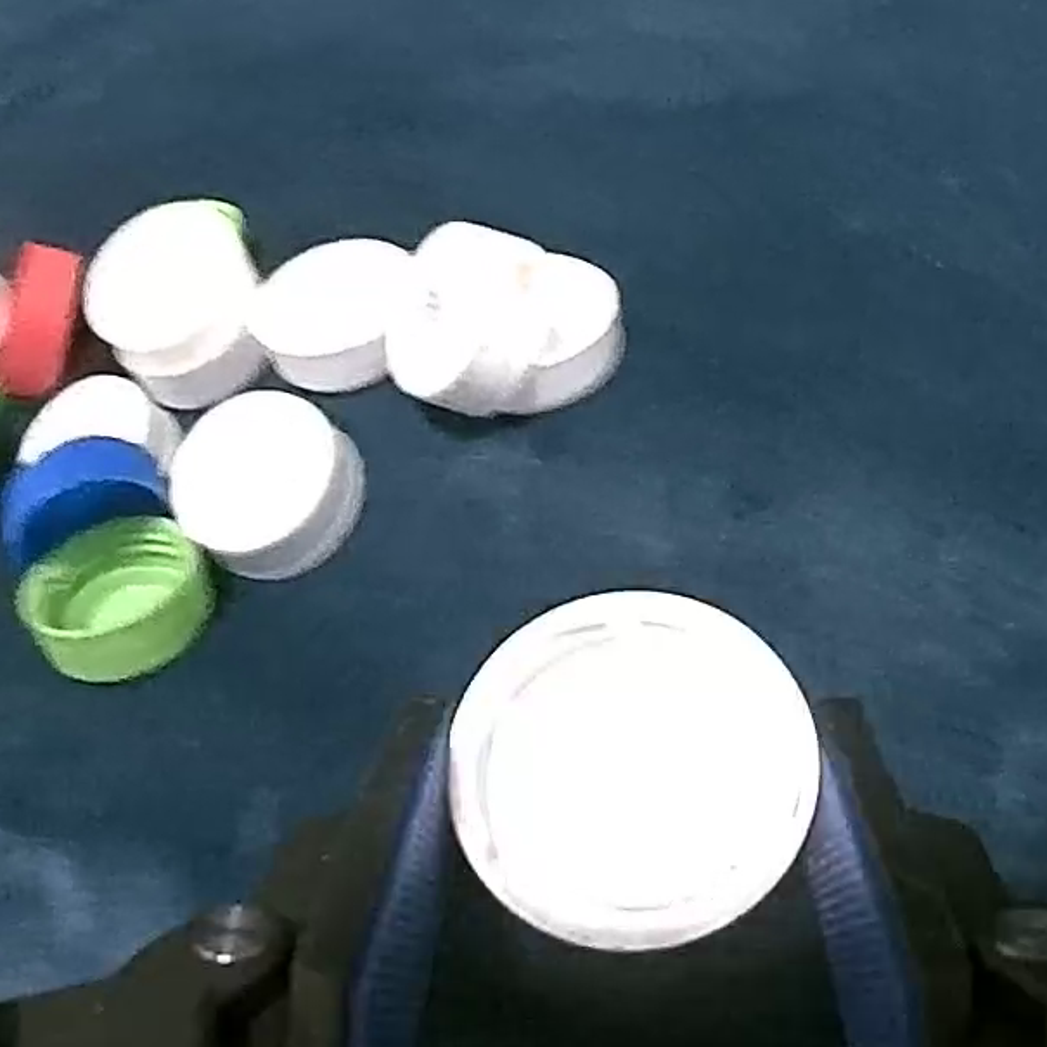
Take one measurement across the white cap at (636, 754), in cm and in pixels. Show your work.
Physical size ≈ 4.1 cm
Endpoints: (636, 590), (636, 952)
Size in the image = 952 − 590 = 362 px
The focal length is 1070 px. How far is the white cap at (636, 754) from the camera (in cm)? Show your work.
Depth = focal length × physical size ÷ size in the image = 1070 × 4.1 ÷ 362 = 12.1 cm
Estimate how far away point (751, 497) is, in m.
0.162
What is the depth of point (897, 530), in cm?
15.4
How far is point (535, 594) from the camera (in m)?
0.156
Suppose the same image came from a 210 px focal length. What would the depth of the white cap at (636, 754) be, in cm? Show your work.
Depth = focal length × physical size ÷ size in the image = 210 × 4.1 ÷ 362 = 2.4 cm
